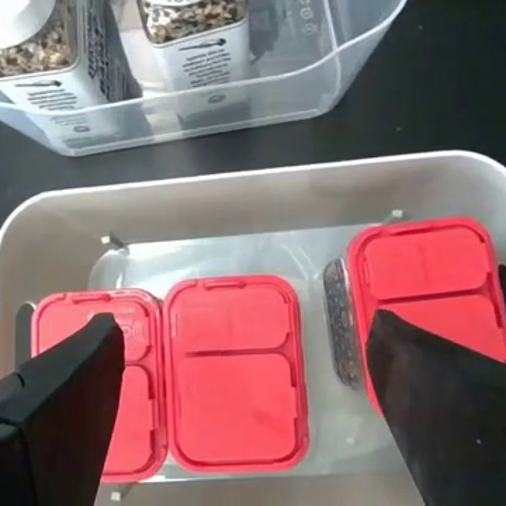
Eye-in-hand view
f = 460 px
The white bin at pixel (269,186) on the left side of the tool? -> Nope.
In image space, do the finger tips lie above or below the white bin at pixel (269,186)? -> Below.
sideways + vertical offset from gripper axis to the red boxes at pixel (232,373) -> 0.000 m left / 0.033 m down.
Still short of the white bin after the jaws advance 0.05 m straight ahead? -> Yep.
